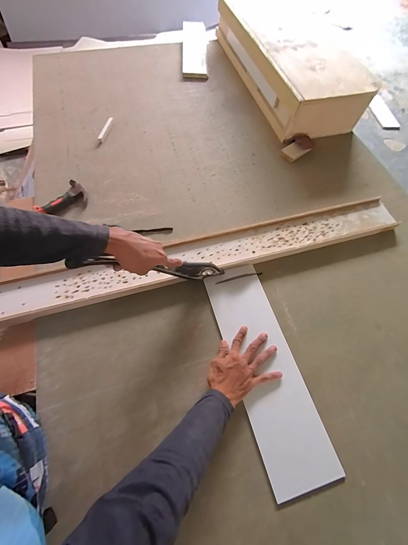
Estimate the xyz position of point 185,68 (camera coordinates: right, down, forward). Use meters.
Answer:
(-0.084, -0.899, 1.068)

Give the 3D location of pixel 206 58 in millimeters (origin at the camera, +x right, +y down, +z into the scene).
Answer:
(8, -993, 1126)

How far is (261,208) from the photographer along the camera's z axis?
2.679 feet

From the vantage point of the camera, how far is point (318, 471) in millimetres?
535

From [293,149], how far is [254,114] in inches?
10.61

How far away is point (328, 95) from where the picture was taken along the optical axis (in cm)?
82.7

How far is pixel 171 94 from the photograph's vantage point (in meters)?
1.000

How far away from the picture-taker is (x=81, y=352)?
588 millimetres

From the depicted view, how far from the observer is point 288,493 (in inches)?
20.25

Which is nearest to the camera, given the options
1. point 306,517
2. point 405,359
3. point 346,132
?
point 306,517

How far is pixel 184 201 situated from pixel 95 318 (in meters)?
0.436

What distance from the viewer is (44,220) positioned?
1.148 feet

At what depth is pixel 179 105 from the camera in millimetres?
986

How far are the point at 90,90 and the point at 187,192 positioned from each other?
0.672m

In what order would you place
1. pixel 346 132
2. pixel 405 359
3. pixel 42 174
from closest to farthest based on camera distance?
1. pixel 405 359
2. pixel 42 174
3. pixel 346 132

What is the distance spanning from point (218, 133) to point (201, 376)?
849 mm

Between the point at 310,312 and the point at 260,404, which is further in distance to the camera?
the point at 310,312

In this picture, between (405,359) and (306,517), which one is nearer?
(306,517)

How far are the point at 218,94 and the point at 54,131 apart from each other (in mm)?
684

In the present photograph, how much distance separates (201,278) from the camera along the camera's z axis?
0.677 meters

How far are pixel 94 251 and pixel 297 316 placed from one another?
1.711 ft

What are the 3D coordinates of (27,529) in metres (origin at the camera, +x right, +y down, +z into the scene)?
(-0.183, 0.265, 0.263)

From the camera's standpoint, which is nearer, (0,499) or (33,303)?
(0,499)
